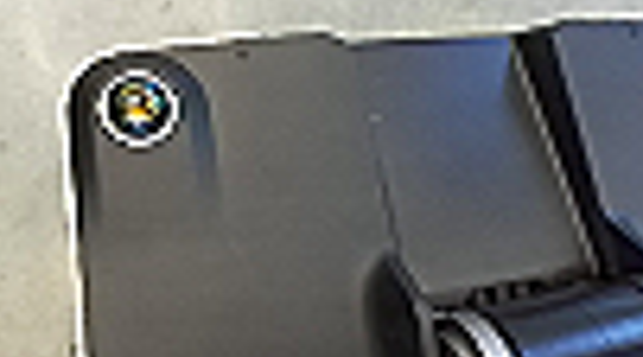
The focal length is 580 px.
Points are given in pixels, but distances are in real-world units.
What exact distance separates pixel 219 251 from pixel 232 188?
0.159 ft

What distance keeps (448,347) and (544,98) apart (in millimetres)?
282

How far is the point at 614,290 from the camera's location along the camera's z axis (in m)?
0.40

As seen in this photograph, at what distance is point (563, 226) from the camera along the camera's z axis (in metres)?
0.50

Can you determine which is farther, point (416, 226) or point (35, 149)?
point (35, 149)

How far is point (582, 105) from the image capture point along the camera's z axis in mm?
512

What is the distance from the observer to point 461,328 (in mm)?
366

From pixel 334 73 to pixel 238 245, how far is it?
16.1 centimetres

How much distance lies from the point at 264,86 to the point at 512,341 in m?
0.27

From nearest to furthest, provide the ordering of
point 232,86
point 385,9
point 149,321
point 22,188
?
1. point 149,321
2. point 232,86
3. point 22,188
4. point 385,9

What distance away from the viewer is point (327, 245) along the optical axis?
432mm

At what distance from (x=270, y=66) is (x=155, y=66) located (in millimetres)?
86

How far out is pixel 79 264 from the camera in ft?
1.34

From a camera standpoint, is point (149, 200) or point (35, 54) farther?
point (35, 54)

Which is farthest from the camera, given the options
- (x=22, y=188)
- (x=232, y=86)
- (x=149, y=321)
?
(x=22, y=188)

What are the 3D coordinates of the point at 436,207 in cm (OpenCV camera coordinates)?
(9.9, 2.5, 49.0)

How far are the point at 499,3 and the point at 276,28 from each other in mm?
347

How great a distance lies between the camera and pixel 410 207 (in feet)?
1.59

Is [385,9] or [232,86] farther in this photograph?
[385,9]

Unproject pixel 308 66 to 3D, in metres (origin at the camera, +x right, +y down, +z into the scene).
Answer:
(-0.009, -0.090, 0.476)

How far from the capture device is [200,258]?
421mm

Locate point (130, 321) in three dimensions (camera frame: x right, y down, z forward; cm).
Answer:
(-13.0, 9.9, 40.5)

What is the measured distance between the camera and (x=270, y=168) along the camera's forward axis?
445mm
